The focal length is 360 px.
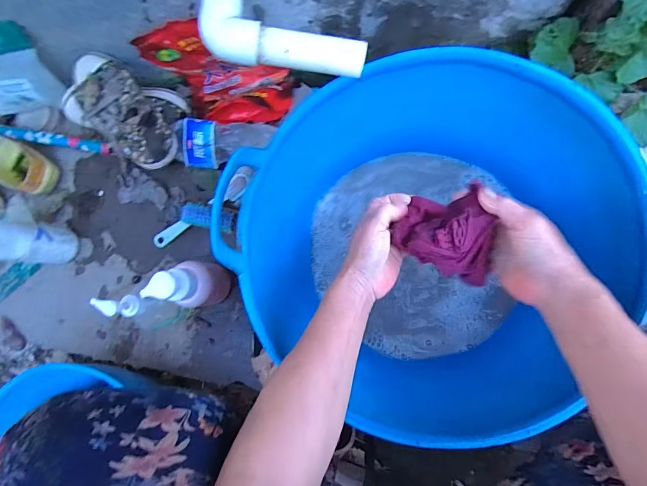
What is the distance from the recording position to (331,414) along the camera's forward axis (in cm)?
28.8

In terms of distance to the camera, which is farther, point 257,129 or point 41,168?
point 41,168

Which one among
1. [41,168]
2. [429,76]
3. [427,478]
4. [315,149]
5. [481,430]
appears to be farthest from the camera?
[41,168]

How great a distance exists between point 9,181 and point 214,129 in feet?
1.529

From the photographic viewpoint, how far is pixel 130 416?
10.20 inches

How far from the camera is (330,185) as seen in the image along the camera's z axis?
52.5 centimetres

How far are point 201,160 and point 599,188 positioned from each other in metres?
0.512

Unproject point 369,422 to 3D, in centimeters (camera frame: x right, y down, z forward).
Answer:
(4.5, 18.5, 37.2)

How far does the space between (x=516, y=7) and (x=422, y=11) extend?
0.106 meters

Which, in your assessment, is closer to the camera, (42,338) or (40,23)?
(40,23)

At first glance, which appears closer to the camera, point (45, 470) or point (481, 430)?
point (45, 470)

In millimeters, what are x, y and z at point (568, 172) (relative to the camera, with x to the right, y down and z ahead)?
(266, -78, 421)

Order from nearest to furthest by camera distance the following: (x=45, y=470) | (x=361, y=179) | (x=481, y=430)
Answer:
(x=45, y=470), (x=481, y=430), (x=361, y=179)

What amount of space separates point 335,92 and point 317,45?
146mm

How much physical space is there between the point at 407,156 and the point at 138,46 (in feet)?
1.426

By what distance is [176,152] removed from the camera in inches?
21.41

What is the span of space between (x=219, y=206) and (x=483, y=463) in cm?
56.5

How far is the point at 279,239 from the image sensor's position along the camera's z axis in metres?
0.474

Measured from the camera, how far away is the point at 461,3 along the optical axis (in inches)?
17.38

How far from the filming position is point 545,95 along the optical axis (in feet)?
1.259

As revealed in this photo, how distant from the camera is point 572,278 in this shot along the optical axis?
0.306 meters

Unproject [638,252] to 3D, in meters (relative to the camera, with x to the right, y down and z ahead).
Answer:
(0.288, 0.009, 0.357)

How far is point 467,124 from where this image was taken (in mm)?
463
